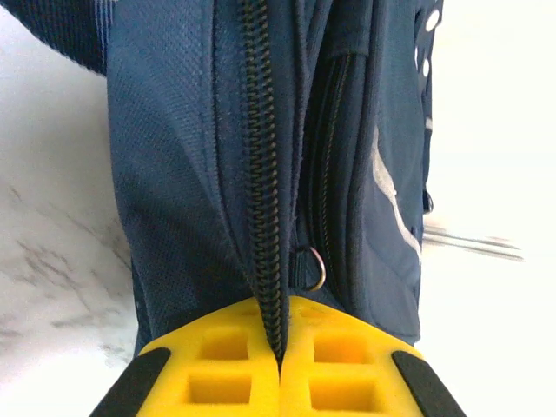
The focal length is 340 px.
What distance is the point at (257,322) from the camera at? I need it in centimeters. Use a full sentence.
The estimated depth of the point at (257,322) from the camera is 7.4 centimeters.

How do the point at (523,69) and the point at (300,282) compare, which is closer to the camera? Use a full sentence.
Comparing how far the point at (523,69) and the point at (300,282) are from the camera, the nearer is the point at (300,282).

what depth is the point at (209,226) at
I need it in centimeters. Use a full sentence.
The point at (209,226) lies at roughly 8.2 centimeters from the camera.

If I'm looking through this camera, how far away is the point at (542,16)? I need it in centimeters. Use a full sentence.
The distance from the camera to the point at (542,16) is 40.2 centimeters.

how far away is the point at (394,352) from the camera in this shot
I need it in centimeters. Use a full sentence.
Measured from the camera, the point at (394,352) is 6.2 centimeters away.

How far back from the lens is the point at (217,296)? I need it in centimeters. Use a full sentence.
The estimated depth of the point at (217,296) from the camera is 9.1 centimeters.

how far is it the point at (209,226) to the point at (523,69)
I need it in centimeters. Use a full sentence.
The point at (209,226) and the point at (523,69) sit about 54.8 centimeters from each other.

